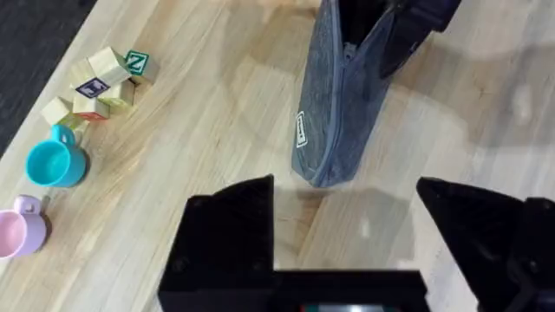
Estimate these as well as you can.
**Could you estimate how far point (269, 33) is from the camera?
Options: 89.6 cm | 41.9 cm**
41.9 cm

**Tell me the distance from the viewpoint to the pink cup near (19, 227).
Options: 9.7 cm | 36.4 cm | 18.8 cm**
36.4 cm

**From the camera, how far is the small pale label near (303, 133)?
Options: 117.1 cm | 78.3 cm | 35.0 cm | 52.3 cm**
35.0 cm

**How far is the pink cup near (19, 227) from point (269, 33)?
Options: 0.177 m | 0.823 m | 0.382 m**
0.382 m

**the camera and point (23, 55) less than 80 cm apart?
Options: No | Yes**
No

